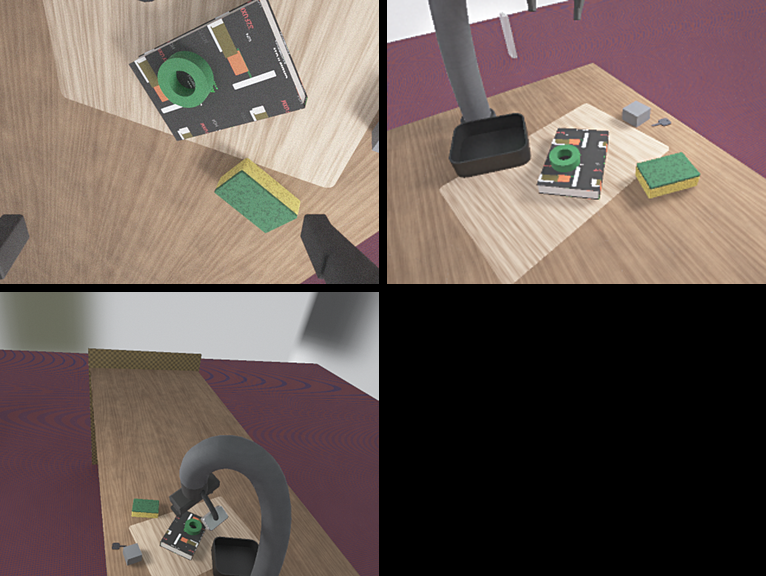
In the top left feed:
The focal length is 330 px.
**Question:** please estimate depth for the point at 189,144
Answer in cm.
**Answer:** 47.7 centimetres.

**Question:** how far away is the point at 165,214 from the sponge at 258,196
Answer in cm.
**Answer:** Roughly 22.7 centimetres.

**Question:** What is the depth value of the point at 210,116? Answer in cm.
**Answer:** 39.8 centimetres from the camera.

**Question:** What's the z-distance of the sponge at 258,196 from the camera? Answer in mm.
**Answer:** 438 millimetres or so.

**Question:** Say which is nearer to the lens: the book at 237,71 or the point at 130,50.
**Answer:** It looks like the book at 237,71 is nearer.

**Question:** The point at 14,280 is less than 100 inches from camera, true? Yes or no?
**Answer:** Yes

